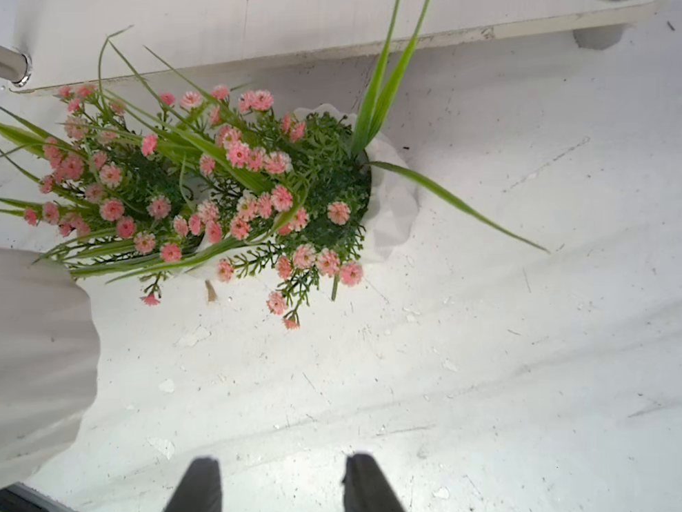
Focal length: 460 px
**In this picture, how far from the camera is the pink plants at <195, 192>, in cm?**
Roughly 22.9 centimetres.

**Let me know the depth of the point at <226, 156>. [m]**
Roughly 0.194 metres.

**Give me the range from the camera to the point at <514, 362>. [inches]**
Roughly 12.1 inches.

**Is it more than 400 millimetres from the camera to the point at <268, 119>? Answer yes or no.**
No.

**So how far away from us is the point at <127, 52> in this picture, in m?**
Roughly 0.345 metres.

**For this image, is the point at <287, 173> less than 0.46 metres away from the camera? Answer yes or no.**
Yes.

